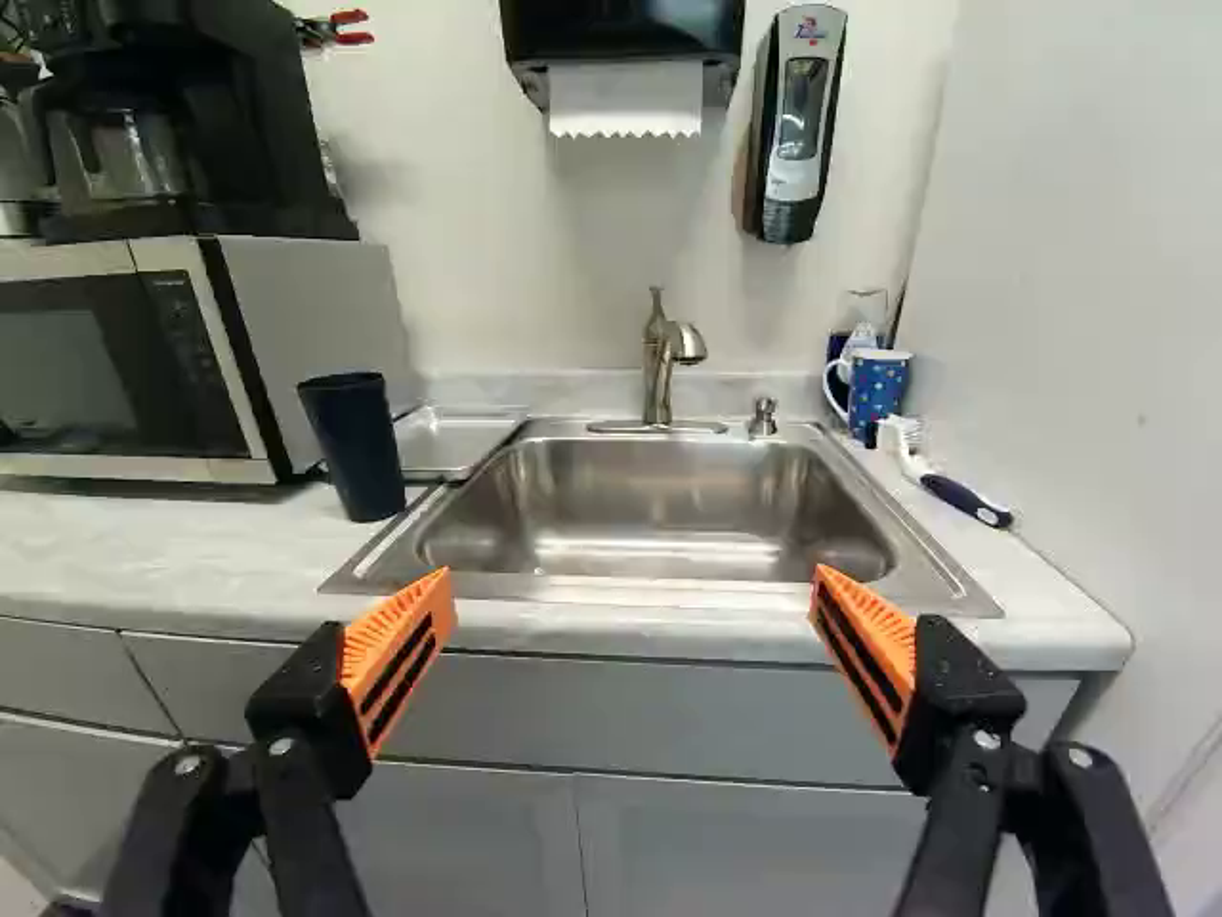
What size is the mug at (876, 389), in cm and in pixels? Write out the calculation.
True size: about 11.8 cm
Opposite edges: (848, 357), (896, 411)
Size in pixels = sqrt((896 - 848)^2 + (411 - 357)^2) = 72 px
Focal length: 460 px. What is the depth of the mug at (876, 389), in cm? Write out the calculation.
Depth = focal length * true size / size in pixels = 460 * 11.8 / 72 = 75.4 cm
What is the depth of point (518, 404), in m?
0.94
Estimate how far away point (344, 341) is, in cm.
69.7
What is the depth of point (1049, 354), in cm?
46.6
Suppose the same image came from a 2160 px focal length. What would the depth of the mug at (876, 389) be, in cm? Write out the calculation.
Depth = focal length * true size / size in pixels = 2160 * 11.8 / 72 = 354.0 cm
